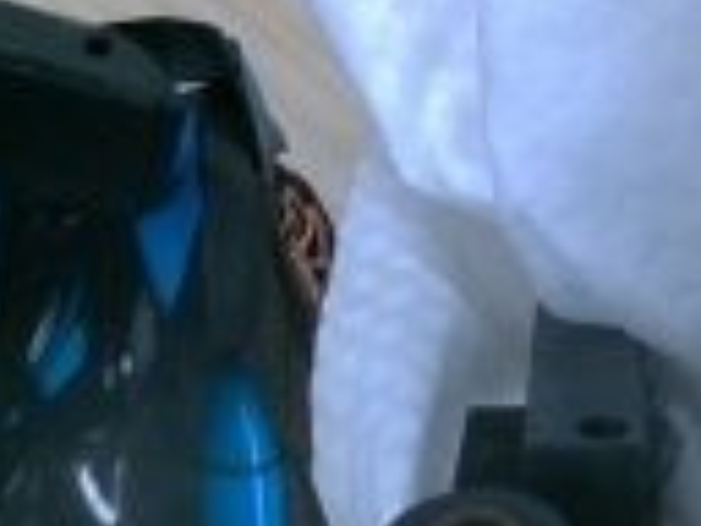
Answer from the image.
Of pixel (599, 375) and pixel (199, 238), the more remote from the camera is pixel (199, 238).
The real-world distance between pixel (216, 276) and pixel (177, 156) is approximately 0.7 in.
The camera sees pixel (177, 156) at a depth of 6.0 in.
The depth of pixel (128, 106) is 5.7 in.
